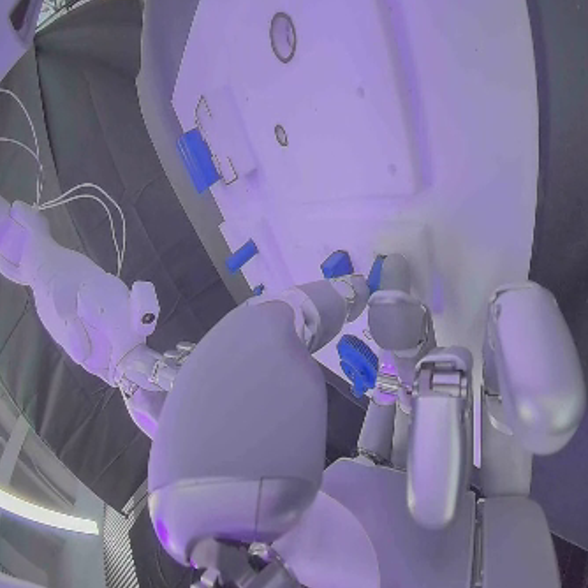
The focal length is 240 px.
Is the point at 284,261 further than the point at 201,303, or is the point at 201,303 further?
the point at 201,303

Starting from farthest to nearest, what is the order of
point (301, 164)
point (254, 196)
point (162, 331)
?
point (162, 331), point (254, 196), point (301, 164)

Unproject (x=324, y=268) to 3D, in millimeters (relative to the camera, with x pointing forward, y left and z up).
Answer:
(161, -21, 14)

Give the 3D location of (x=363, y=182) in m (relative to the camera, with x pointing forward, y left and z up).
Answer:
(0.119, -0.035, 0.048)

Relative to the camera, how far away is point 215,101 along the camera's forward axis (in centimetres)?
18.4

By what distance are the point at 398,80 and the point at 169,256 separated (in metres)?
1.227

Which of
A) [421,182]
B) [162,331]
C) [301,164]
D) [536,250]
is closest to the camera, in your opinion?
[536,250]

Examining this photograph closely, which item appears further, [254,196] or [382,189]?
[254,196]

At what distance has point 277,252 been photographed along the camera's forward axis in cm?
27.0

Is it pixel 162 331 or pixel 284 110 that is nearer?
pixel 284 110

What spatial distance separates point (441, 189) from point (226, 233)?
1.095ft

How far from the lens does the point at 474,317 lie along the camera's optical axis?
10.8 centimetres

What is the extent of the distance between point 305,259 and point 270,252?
6.4cm

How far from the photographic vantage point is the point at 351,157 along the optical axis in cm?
11.7

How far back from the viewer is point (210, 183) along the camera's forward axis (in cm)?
28.5

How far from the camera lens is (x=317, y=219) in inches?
6.94

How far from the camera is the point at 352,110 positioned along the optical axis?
0.333 ft

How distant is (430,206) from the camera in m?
0.101

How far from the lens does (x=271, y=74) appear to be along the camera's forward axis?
13.5cm

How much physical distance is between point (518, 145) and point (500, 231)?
32mm

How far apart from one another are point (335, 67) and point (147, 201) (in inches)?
48.14

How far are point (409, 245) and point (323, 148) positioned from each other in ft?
0.218

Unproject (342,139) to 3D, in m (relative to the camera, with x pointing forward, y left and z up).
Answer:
(0.116, -0.023, 0.066)
